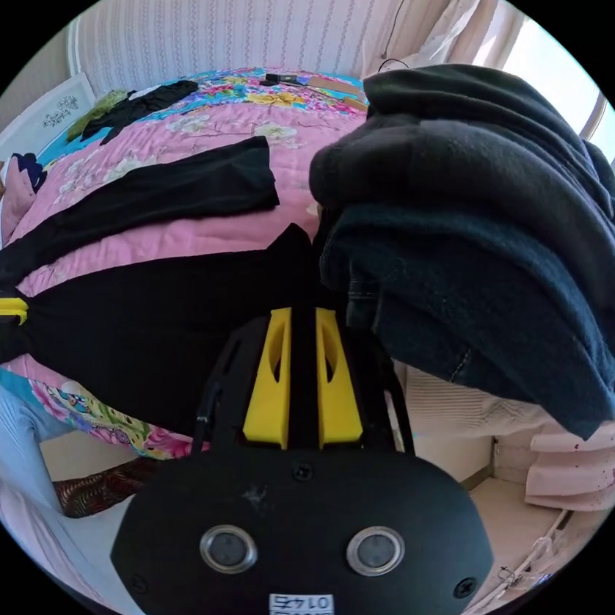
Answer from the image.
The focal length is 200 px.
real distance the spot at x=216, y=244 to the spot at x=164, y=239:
8.2 cm
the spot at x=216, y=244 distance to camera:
24.8 cm
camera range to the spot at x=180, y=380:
18.6 cm
